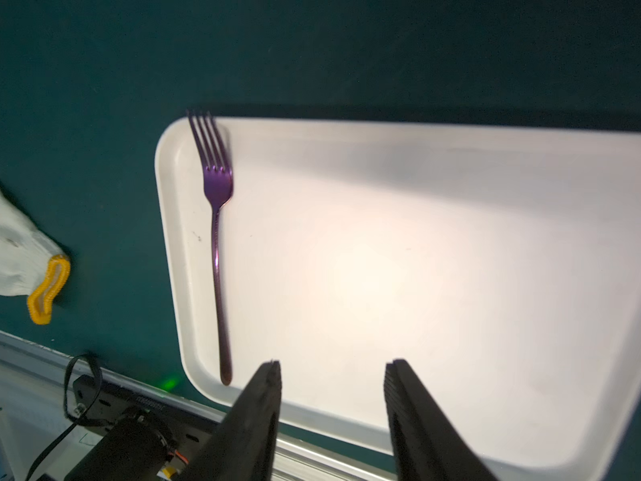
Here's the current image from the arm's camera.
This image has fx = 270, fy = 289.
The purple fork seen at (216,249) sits 20.2cm from the camera.
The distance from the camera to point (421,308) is 17.6cm.
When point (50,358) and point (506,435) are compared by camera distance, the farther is point (50,358).
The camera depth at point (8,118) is 22.3cm.
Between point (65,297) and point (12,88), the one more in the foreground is point (12,88).
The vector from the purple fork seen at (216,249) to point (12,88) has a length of 20.3cm.
